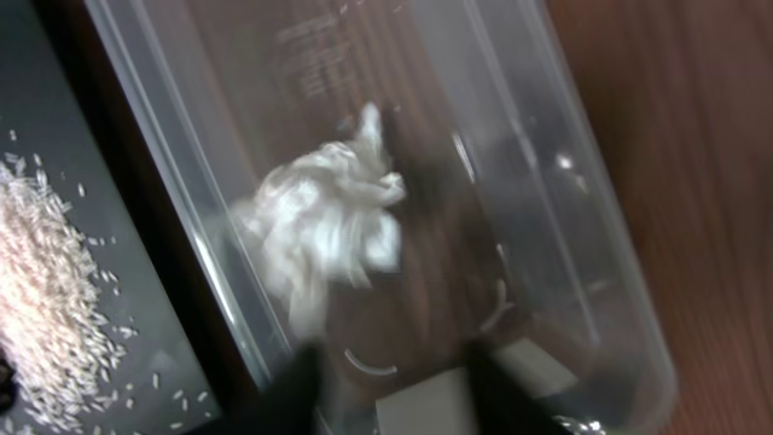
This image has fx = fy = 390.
how much distance between gripper fingers and the white tissue
Answer in centimetres. No need to be exact.
=> 10
how much distance between gripper fingers and the rice at x=54, y=340
Answer in centimetres. No need to be exact.
=> 20
